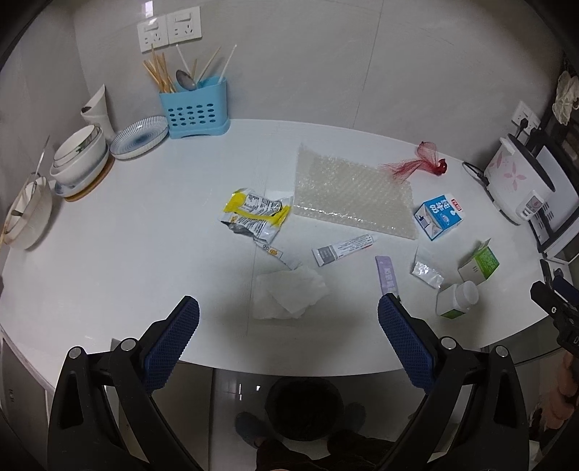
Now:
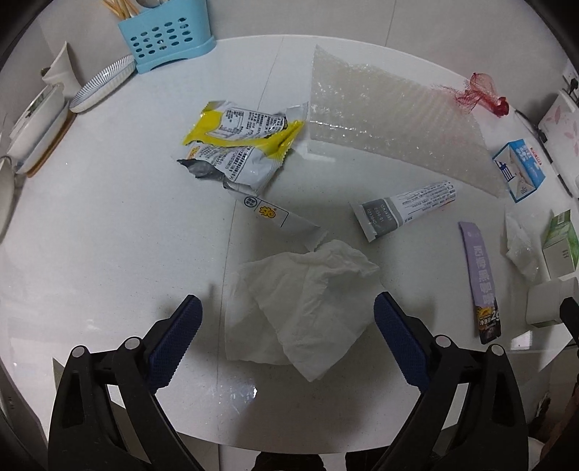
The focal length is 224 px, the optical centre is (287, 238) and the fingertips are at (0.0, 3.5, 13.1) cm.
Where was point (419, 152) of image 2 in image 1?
[355, 218]
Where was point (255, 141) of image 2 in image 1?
[266, 217]
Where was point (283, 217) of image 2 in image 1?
[280, 254]
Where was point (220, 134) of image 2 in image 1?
[246, 209]
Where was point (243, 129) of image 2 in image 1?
[258, 207]
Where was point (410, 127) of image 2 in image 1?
[353, 201]
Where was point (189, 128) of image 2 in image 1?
[226, 202]
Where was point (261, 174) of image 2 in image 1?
[270, 234]
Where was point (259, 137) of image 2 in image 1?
[268, 215]
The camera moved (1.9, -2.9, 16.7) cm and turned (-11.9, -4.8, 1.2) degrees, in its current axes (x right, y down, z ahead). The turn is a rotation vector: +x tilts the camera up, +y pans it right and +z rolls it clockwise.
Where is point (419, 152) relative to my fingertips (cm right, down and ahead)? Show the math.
Same point in image 1: (355, 218)
Lens distortion: too large to triangulate
Depth by eye ≈ 17.2 cm
Right of the camera ≈ 12.4 cm
Down from the camera ≈ -8.0 cm
From the fingertips = (right, down, depth) − fingertips = (12.4, -8.0, 17.2) − (0.0, 3.5, 13.1) = (12.4, -11.5, 4.1) cm
Would closing now pinch that exact spot? no
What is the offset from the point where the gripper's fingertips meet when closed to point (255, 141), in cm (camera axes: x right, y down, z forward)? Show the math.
Same point in image 1: (266, 217)
Lens distortion: too large to triangulate
Depth by eye ≈ 14.3 cm
Right of the camera ≈ -2.2 cm
Down from the camera ≈ -6.7 cm
From the fingertips = (right, down, depth) − fingertips = (-2.2, -6.7, 14.3) − (0.0, 3.5, 13.1) = (-2.2, -10.2, 1.2) cm
Would closing now pinch that exact spot? no
